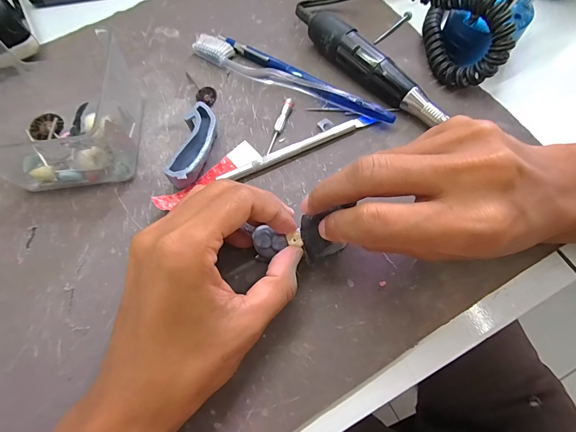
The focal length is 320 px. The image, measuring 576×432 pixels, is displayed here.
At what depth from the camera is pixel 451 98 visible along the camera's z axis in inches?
10.35

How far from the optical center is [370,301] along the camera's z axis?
0.669 feet

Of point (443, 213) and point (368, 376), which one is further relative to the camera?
point (368, 376)

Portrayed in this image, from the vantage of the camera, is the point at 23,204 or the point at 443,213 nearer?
the point at 443,213

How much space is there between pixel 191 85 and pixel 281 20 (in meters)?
0.110

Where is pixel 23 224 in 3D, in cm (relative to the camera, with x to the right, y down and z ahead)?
(-19.2, 0.6, 23.5)

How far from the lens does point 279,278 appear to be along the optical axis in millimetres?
178

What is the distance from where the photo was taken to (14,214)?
9.39 inches

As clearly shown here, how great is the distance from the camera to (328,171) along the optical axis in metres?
0.242

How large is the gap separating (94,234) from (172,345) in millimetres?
128

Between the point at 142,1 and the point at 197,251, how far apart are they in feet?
1.034

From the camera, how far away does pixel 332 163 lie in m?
0.244

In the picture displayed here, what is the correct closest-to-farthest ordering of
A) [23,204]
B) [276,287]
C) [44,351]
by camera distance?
[276,287] < [44,351] < [23,204]

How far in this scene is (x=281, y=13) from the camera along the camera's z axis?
0.311 m

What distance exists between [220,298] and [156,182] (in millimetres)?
125

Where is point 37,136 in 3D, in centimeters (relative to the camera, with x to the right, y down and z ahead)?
(-18.8, -6.0, 24.3)

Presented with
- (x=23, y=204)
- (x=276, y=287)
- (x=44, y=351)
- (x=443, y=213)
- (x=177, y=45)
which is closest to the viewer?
(x=443, y=213)

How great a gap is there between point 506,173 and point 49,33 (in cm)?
39.9

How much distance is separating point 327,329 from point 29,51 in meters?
0.334

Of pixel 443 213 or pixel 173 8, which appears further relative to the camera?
pixel 173 8

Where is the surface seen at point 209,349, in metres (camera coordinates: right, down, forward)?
(-0.037, 0.063, 0.153)

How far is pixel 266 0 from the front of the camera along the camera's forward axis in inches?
12.66

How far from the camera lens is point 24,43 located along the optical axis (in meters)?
0.274
